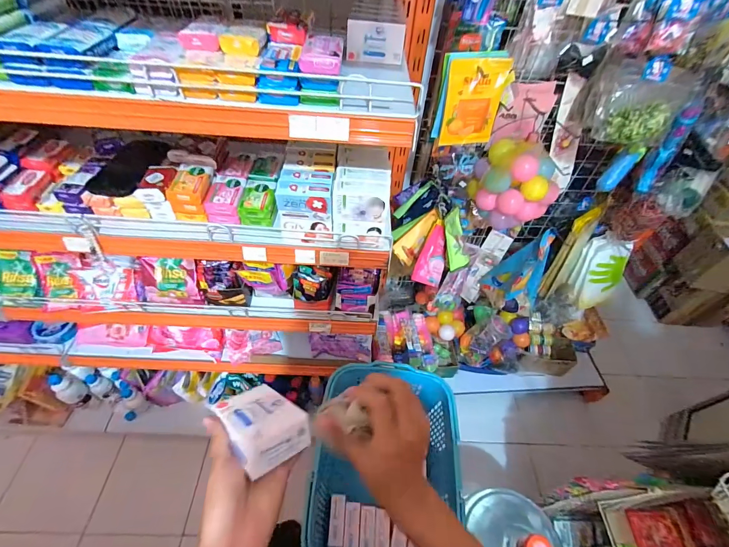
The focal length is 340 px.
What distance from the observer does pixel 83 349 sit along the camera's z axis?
3.387 feet

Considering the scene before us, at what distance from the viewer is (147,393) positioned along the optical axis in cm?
112.2

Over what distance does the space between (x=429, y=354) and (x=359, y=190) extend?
33.26 inches

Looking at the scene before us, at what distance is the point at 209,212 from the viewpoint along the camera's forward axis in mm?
626

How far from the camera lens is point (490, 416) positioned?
1.367 metres

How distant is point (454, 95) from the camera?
1.836 feet

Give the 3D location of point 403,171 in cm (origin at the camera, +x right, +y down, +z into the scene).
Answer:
(10.4, -27.2, 91.5)

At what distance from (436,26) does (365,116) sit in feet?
1.380

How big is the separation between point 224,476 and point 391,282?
1054mm

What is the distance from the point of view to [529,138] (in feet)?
2.499

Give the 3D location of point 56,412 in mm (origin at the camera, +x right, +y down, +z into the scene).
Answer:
(-1072, 485, 1189)

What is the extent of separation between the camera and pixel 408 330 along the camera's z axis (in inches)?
48.62

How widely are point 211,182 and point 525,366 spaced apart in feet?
3.756

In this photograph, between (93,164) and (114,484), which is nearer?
(93,164)

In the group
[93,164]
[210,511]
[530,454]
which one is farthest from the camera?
[530,454]

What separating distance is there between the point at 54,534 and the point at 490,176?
168.7 cm

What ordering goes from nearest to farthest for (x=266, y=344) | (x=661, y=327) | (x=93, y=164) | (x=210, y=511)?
(x=210, y=511), (x=93, y=164), (x=266, y=344), (x=661, y=327)

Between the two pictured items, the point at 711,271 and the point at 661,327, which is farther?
the point at 661,327

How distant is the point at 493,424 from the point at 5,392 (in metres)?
1.711

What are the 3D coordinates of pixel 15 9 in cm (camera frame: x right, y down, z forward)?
(-43.6, -32.9, 42.7)

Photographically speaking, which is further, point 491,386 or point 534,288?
point 491,386

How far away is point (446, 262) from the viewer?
2.629 ft

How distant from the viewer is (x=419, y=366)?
120.4 centimetres
